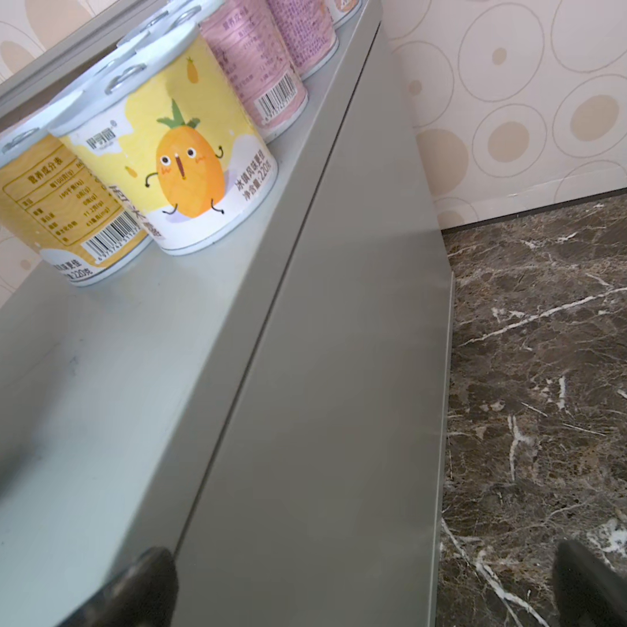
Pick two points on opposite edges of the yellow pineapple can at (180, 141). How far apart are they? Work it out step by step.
Real size ≈ 6.7 cm
Edges: (110, 190), (239, 102)
Size in pixels = √((239 − 110)² + (190 − 102)²) = 156 px
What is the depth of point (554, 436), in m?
0.415
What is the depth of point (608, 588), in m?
0.075
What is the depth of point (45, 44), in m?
0.568
